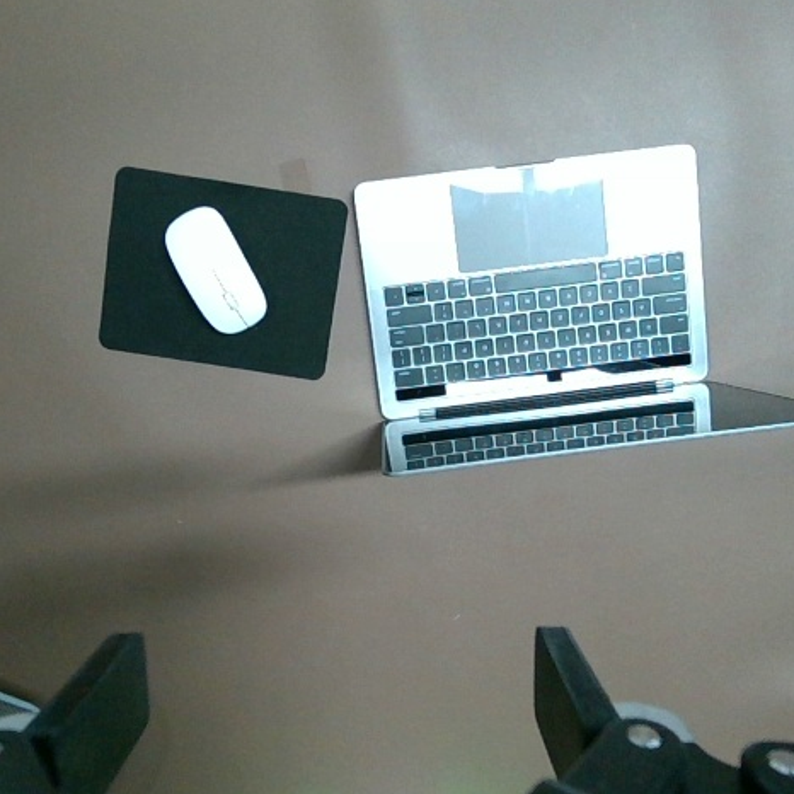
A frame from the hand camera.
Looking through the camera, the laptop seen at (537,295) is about 59.1 centimeters away.
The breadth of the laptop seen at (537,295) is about 30.0 centimeters.
